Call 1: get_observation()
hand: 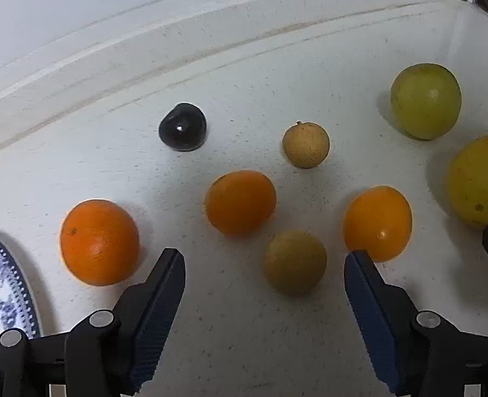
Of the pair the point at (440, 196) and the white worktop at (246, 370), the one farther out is the point at (440, 196).
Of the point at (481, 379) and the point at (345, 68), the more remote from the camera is the point at (345, 68).
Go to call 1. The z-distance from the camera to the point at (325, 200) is 17cm.
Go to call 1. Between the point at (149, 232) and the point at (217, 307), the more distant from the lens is the point at (149, 232).
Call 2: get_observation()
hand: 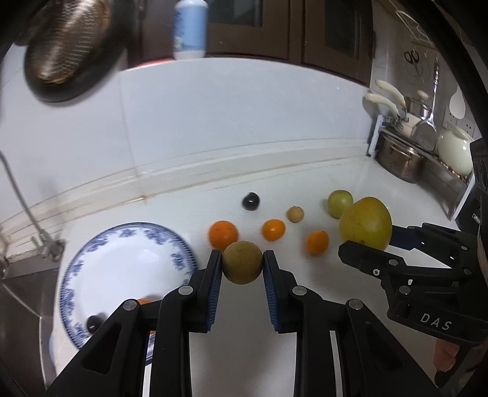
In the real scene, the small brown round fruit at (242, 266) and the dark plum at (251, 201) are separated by 20cm, point to point.
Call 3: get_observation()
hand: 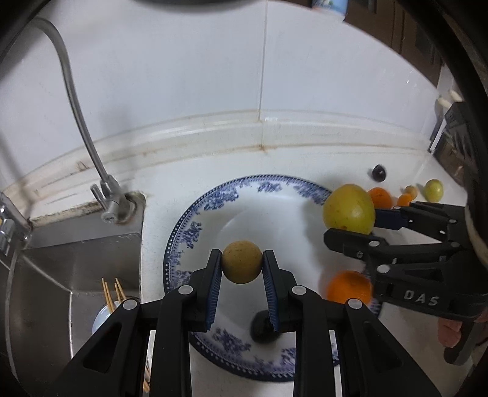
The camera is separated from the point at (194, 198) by 22cm.
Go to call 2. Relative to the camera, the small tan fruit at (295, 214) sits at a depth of 28cm.
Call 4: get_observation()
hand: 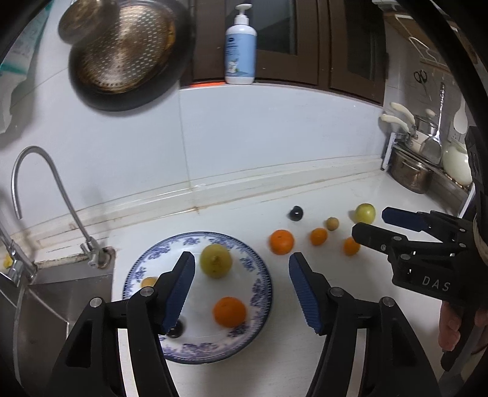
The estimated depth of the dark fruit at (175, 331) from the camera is 18cm.
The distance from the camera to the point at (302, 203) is 41cm.
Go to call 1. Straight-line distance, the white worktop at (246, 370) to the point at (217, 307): 3cm.
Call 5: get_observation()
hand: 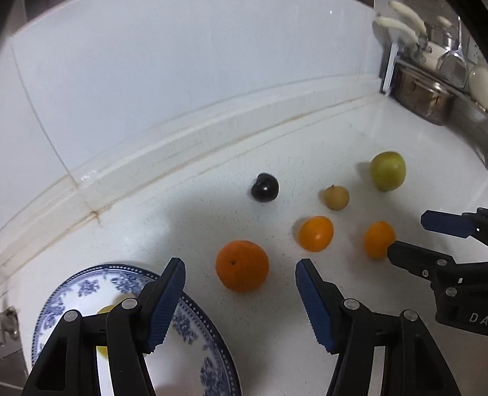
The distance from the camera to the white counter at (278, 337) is 14cm.
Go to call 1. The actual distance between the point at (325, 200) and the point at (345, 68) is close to 15cm.
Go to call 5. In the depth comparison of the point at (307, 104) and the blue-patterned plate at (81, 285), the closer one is the blue-patterned plate at (81, 285).
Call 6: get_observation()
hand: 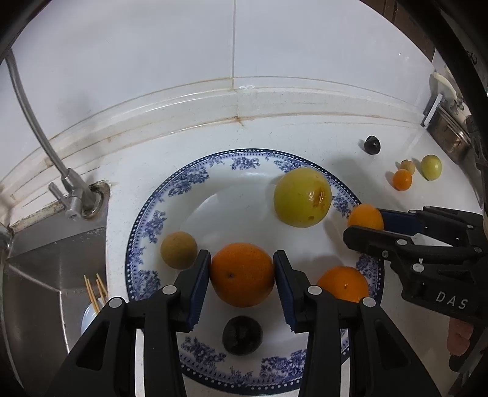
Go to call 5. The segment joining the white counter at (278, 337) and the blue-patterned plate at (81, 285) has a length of 19cm.
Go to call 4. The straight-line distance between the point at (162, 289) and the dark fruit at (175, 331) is 15cm.
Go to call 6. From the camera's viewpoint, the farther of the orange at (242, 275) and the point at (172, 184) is the point at (172, 184).
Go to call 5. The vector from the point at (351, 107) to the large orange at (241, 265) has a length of 42cm.
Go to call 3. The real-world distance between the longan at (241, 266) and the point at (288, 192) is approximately 14cm.
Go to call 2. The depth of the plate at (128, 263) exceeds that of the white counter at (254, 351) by 7cm.
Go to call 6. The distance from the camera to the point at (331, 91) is 26cm.
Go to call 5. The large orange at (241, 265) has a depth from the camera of 15cm.
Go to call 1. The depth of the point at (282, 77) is 25cm.
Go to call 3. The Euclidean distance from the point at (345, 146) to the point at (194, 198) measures 31cm.
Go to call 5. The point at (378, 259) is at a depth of 17cm.
